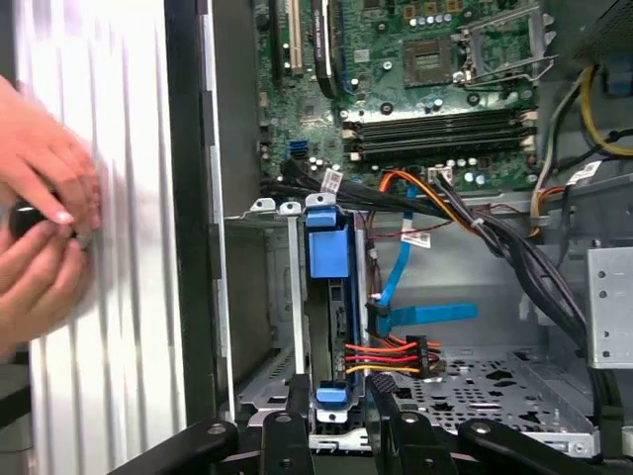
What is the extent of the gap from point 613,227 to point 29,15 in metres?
0.598

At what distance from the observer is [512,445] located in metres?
0.100

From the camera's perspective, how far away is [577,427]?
8.51 inches

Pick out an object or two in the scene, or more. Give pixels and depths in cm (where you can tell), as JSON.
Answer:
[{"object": "flat blue wire", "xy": [426, 315]}, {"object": "disk", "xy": [329, 259], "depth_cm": 22.2}]

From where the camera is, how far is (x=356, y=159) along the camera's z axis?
33.7 cm

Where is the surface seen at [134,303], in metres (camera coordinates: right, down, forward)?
(-0.194, 0.066, 0.420)

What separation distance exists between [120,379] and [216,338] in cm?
27.3

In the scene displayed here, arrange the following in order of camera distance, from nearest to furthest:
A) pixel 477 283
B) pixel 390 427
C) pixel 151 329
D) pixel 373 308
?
pixel 390 427, pixel 373 308, pixel 477 283, pixel 151 329

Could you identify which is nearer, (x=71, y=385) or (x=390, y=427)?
(x=390, y=427)

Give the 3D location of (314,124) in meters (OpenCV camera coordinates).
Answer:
(0.000, -0.109, 0.365)

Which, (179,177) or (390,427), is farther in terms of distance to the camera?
(179,177)

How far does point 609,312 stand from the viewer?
0.194 m

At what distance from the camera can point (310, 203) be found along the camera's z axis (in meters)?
0.223

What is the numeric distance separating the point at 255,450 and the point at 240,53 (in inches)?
11.81

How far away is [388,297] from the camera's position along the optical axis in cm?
30.1

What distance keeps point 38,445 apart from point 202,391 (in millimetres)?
369

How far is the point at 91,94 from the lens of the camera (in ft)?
1.407

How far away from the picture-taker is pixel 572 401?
23.2cm
